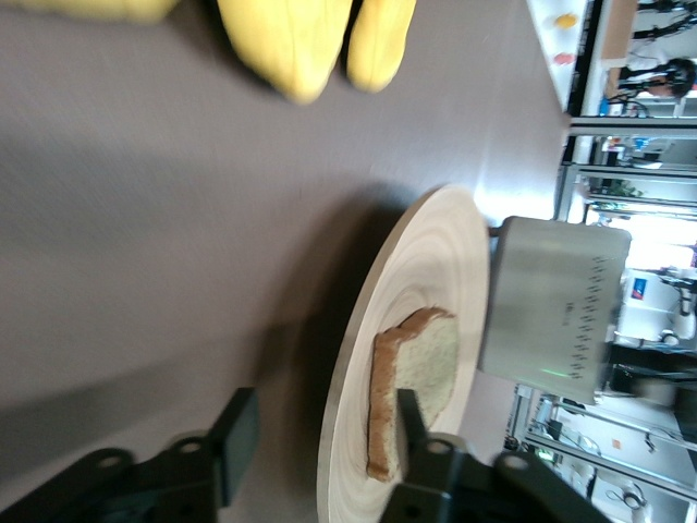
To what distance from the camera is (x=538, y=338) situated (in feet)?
1.65

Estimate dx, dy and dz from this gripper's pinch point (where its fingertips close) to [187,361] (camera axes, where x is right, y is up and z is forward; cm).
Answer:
(-5.6, 2.4, 0.5)

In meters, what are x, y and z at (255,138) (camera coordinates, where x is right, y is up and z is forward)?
(-0.041, 0.055, 0.181)

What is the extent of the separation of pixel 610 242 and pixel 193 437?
49.8 cm

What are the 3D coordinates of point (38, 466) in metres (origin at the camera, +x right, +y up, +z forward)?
(-0.095, -0.061, 0.127)

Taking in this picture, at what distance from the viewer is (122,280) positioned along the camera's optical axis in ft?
0.46

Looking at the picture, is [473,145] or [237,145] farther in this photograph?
[473,145]

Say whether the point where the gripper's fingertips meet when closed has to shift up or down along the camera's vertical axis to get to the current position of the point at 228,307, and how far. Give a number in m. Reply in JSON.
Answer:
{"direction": "up", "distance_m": 0.044}

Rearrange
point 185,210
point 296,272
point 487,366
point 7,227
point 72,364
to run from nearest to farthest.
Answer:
point 7,227 → point 72,364 → point 185,210 → point 296,272 → point 487,366

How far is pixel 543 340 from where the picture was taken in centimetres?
50.2

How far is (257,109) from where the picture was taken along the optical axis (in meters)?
0.18

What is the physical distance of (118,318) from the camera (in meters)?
0.14

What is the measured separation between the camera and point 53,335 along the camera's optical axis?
12.5cm

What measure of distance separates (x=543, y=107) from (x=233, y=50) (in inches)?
28.46

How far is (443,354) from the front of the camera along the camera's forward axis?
0.36m

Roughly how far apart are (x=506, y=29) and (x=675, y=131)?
2.146ft

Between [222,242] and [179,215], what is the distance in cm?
2.4

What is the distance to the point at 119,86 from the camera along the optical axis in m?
0.13

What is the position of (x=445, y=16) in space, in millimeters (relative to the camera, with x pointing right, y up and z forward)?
(72, 192, 323)

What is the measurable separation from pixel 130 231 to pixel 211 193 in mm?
37

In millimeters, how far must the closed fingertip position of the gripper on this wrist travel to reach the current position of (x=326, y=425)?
40

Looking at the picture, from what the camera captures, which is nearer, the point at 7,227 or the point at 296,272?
the point at 7,227

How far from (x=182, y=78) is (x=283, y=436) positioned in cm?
18.3

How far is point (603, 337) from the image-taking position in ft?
1.56

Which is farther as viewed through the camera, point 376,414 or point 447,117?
point 447,117

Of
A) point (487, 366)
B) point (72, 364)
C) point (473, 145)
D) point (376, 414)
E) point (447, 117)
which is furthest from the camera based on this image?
point (487, 366)

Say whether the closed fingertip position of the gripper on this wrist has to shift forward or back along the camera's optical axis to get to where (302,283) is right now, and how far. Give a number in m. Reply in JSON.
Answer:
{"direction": "forward", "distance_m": 0.061}
